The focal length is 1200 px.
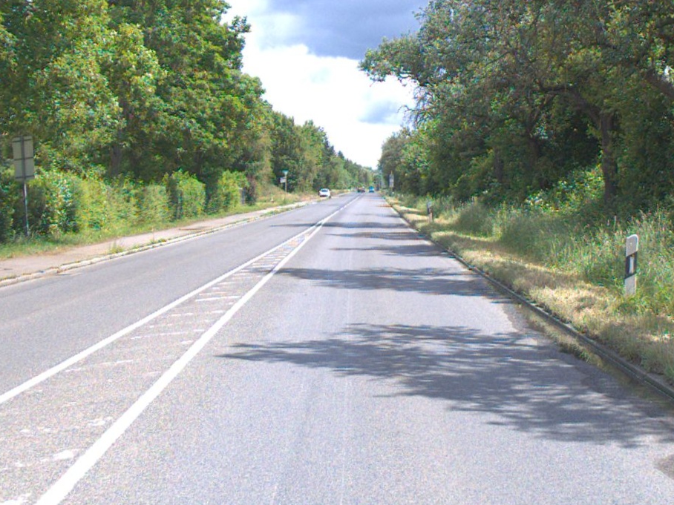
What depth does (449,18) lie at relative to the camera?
53.6m

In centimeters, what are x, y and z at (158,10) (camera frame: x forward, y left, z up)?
(5170, 772, 999)

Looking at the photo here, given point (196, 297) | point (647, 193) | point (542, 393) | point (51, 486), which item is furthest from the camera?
point (647, 193)

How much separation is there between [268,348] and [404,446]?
15.2 ft

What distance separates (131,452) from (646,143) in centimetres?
2344

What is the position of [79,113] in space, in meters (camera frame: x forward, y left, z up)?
(32.52, 6.95, 3.60)

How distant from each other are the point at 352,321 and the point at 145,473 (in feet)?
26.1

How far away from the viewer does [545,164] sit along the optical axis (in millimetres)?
43263

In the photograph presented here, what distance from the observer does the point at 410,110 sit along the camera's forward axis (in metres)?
77.1

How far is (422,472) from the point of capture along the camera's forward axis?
6.79m

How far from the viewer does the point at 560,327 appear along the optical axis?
583 inches

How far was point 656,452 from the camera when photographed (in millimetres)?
7338

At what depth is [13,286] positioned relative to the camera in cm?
2234

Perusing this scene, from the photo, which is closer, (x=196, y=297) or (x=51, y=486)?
(x=51, y=486)

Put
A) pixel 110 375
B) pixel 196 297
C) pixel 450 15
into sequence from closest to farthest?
pixel 110 375, pixel 196 297, pixel 450 15

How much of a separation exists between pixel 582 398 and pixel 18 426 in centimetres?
413

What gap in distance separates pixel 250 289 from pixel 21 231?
745 inches

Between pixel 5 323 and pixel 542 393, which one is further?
pixel 5 323

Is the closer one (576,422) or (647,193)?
(576,422)

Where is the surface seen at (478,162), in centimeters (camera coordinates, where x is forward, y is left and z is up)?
(6617, -787, 480)

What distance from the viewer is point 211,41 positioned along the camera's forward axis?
6432 cm

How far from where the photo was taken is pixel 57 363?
11.1m

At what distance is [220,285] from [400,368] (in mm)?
9697
